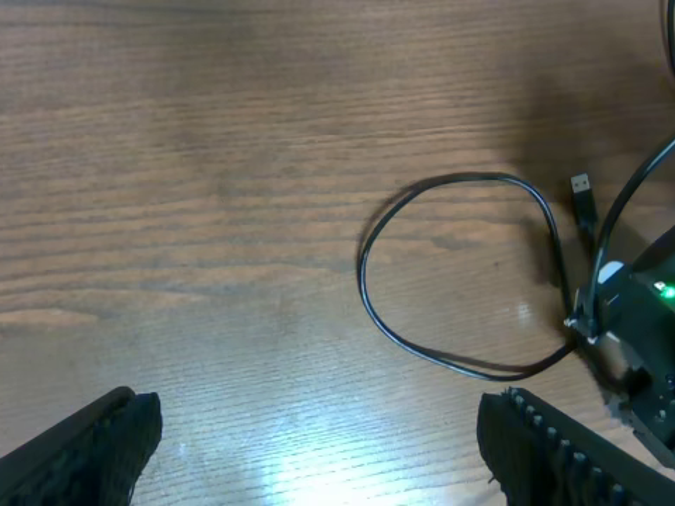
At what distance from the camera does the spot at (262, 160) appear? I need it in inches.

13 in.

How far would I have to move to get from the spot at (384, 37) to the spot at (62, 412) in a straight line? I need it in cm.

~34 cm

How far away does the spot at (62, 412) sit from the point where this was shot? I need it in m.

The spot at (62, 412) sits about 0.29 m away.

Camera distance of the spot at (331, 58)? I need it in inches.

About 13 in.

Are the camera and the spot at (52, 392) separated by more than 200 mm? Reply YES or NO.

YES

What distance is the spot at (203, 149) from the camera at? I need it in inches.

About 12 in from the camera.

